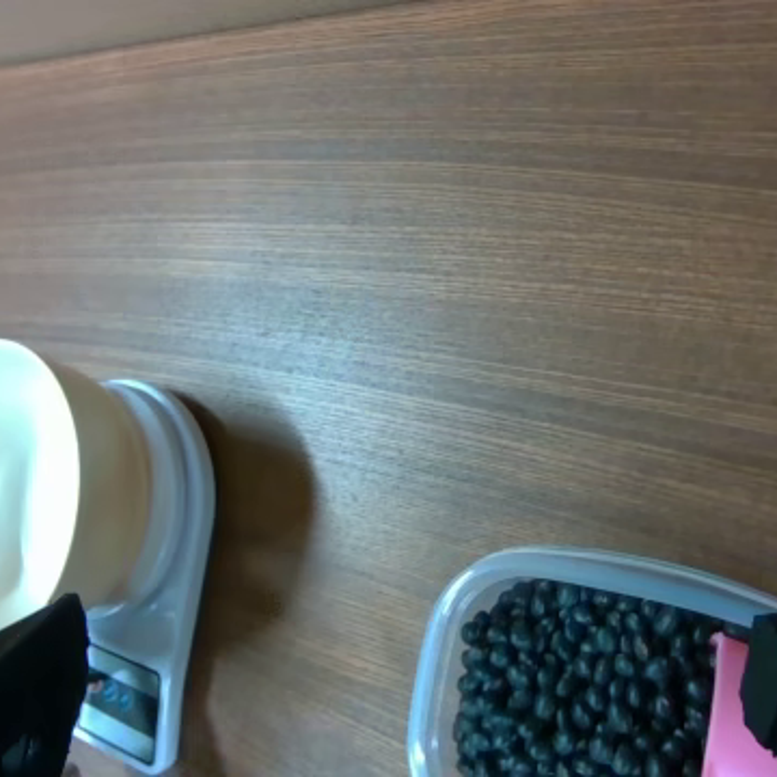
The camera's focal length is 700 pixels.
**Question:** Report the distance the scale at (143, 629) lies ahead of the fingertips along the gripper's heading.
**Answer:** About 23.3cm.

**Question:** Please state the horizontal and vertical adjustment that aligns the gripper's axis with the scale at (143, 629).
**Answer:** Left 16.5cm; down 22.2cm.

